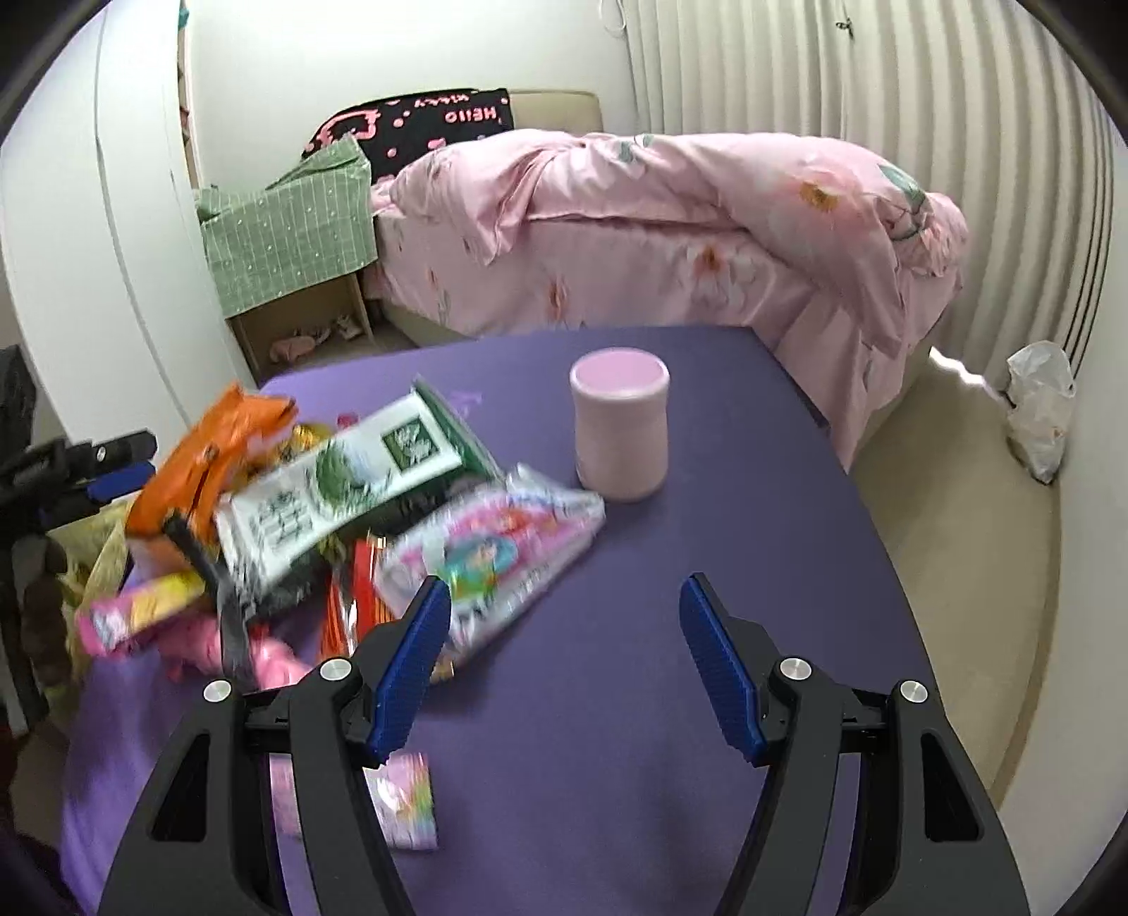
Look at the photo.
In a horizontally flipped, selfie-style version of this photo, is the green carton @ x=353, y=494 on the right or left? Return JSON.

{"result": "right"}

Splitting the image down the middle, would the right piece hold more or less of the green carton @ x=353, y=494 than the left piece? Return JSON.

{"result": "less"}

